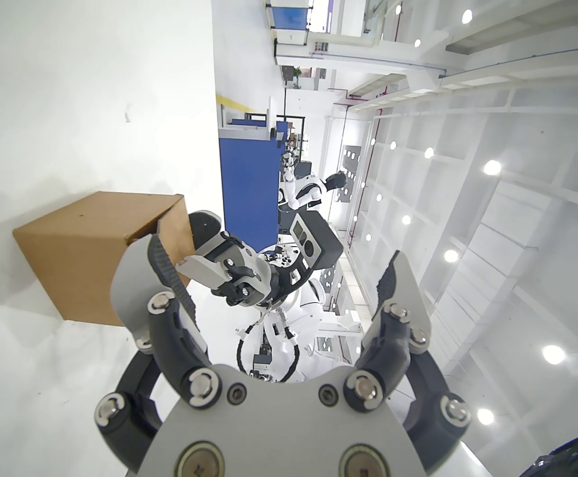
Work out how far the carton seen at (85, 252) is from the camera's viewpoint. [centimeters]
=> Around 13.0 centimeters.
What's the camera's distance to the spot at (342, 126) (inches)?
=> The camera is 262.8 inches from the spot at (342, 126).
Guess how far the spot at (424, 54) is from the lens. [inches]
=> 168.6 inches from the camera.
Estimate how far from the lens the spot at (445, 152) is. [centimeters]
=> It's 465.3 centimeters away.
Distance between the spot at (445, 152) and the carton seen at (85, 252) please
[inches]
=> Best guess: 246.5 inches.
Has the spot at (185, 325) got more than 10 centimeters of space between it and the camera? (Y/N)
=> N
